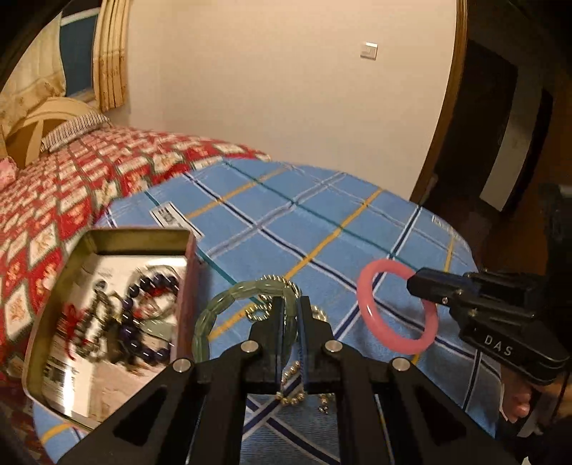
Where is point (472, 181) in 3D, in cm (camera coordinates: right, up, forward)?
(162.3, 57.3, 136.9)

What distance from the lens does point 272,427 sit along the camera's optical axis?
4.75 inches

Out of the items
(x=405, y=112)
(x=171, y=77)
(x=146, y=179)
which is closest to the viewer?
(x=146, y=179)

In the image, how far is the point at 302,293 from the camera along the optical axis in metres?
0.217

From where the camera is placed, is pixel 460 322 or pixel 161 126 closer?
pixel 460 322

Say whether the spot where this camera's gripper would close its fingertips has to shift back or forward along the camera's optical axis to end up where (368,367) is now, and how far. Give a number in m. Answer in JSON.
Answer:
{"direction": "back", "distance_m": 0.063}

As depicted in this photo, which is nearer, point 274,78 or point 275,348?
point 275,348

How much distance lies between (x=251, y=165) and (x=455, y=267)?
384 millimetres

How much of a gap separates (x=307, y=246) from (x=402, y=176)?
111.3 centimetres

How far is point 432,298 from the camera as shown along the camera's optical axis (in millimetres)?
137

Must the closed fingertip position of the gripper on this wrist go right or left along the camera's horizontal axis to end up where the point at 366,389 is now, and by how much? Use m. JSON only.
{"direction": "right", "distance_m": 0.025}

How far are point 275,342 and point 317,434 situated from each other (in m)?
0.111

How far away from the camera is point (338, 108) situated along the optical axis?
40.97 inches

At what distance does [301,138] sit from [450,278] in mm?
1338

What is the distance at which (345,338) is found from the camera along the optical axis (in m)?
0.184

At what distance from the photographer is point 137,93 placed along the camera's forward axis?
1385 millimetres

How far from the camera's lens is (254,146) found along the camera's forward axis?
148.2 centimetres

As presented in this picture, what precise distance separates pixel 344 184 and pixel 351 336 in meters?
0.272

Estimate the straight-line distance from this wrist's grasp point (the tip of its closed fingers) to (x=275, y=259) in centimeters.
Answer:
11.7

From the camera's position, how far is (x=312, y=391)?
0.218 feet

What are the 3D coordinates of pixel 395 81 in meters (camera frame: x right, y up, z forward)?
(0.552, 0.850, 0.789)

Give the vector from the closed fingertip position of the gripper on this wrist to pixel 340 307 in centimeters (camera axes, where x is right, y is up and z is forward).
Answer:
(5.2, -2.5, 7.8)

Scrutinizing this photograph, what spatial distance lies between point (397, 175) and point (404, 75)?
0.586 metres

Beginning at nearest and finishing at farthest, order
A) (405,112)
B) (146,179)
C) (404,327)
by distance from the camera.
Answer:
(404,327) < (146,179) < (405,112)

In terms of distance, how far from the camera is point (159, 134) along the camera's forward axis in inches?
27.13

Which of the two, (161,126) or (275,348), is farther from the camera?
(161,126)

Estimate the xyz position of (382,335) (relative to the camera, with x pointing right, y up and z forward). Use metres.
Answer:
(0.059, -0.055, 0.120)
